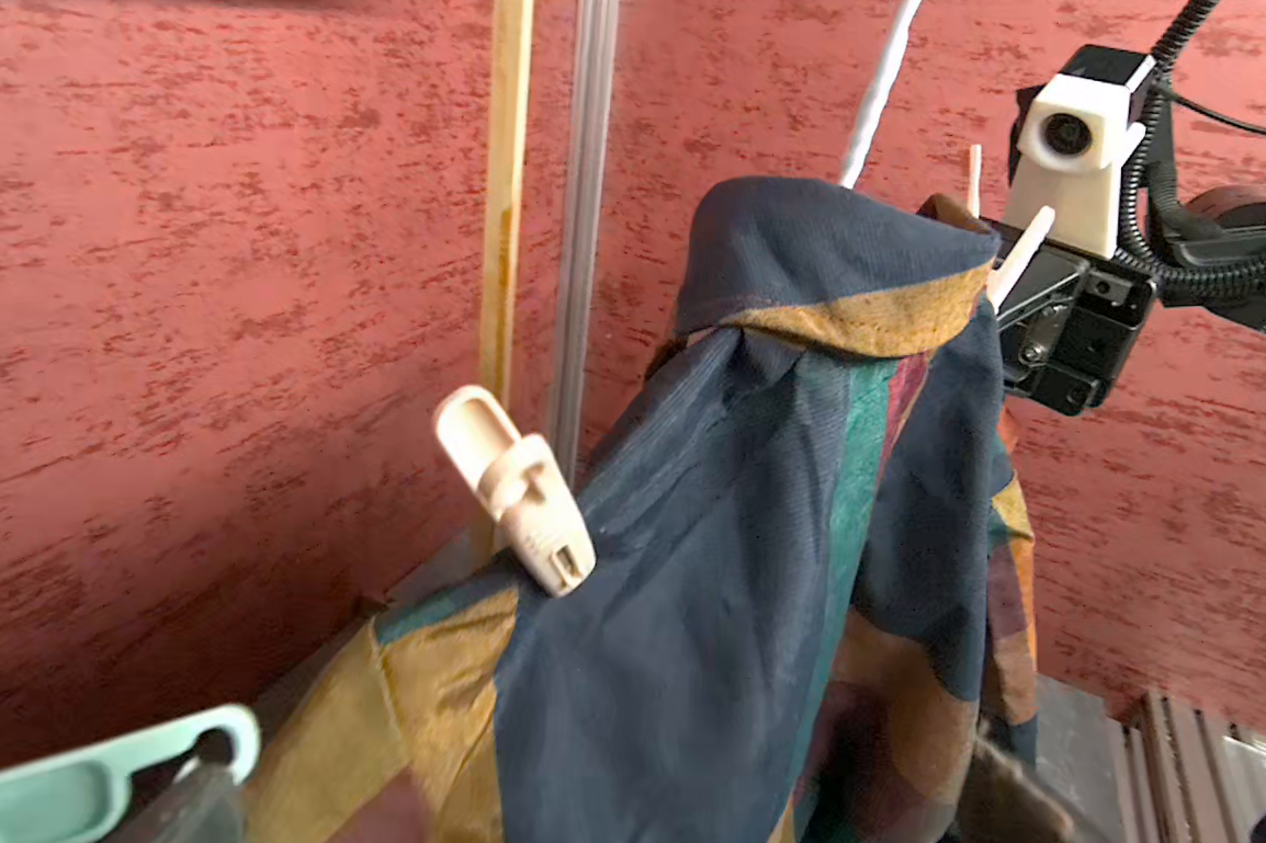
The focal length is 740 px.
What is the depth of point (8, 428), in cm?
42.5
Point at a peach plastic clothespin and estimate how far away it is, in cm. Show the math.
Position in the image: (518, 488)
Endpoints: (486, 509), (555, 461)
Size in the image = √((555 - 486)² + (509 - 461)²) = 84 px
Physical size ≈ 1.7 cm
Depth = focal length × physical size / size in the image = 740 × 1.7 / 84 = 15.0 cm
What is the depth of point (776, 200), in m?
0.19
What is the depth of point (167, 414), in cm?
51.0
